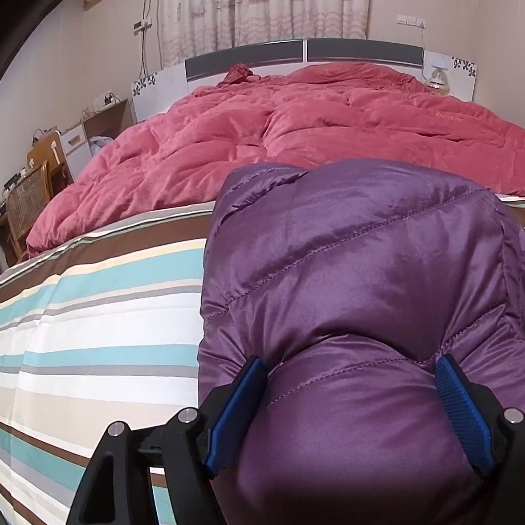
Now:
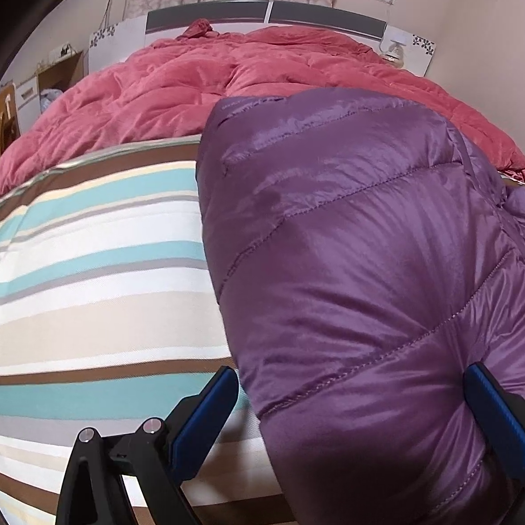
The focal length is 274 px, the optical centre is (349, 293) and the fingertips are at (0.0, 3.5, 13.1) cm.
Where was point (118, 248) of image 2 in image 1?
[130, 344]
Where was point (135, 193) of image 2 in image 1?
[151, 279]
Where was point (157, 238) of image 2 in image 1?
[165, 338]
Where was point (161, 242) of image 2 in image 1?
[168, 343]
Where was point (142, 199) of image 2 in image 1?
[155, 288]
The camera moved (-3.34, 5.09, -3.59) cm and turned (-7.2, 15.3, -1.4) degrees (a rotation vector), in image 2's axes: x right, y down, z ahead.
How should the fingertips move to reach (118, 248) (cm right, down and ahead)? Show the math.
In image 1: (130, 344)
Lens distortion: too large to triangulate
Estimated depth ≈ 14.7 cm
Right of the camera ≈ -17.2 cm
Down from the camera ≈ -3.4 cm
From the fingertips = (right, down, depth) - fingertips = (-17.2, -3.4, 14.7) - (0.0, 3.5, 13.1) = (-17.2, -6.9, 1.6) cm
If I closed now, would that point be between the fingertips? no
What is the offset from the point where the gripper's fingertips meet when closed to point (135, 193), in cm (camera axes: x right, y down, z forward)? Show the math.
In image 1: (151, 279)
Lens distortion: too large to triangulate
Estimated depth ≈ 17.7 cm
Right of the camera ≈ -19.2 cm
Down from the camera ≈ -8.9 cm
From the fingertips = (right, down, depth) - fingertips = (-19.2, -8.9, 17.7) - (0.0, 3.5, 13.1) = (-19.2, -12.4, 4.6) cm
If I closed now, would that point be between the fingertips? no
